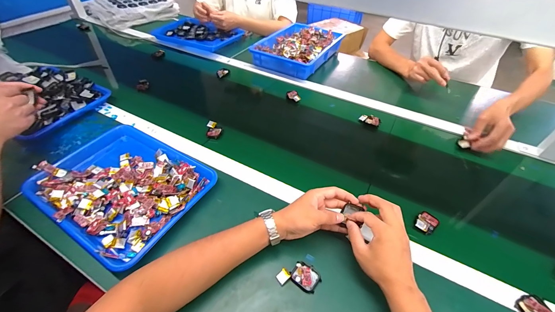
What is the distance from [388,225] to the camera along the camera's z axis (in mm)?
384

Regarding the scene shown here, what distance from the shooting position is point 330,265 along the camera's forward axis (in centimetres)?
43.8

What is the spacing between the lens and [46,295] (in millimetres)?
603

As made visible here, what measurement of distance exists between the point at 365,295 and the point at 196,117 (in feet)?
3.21

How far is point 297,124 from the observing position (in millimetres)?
851

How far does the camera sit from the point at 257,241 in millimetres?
417

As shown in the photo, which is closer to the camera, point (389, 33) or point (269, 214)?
point (269, 214)

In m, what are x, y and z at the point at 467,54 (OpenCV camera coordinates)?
(0.658, -0.351, 0.887)

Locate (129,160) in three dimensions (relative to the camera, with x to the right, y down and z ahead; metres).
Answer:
(-0.341, 0.011, 0.588)

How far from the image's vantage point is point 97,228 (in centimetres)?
47.0

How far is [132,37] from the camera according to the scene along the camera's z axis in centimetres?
111.9

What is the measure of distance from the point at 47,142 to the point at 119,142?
17.4 cm

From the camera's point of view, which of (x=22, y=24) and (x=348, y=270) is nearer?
(x=348, y=270)

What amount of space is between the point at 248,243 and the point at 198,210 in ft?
0.49

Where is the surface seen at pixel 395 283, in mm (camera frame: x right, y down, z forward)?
(164, 177, 354)

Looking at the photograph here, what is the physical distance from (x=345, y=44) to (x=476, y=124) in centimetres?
173.5

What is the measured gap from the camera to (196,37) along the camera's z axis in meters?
1.02

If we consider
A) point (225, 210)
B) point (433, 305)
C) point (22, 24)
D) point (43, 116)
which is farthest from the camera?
point (22, 24)

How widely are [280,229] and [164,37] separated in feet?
3.26

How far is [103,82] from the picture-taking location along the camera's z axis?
1219 millimetres

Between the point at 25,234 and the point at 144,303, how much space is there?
45.2 centimetres

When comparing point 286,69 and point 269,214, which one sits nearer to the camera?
point 269,214

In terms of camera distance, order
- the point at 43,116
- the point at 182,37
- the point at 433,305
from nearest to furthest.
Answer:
1. the point at 433,305
2. the point at 43,116
3. the point at 182,37
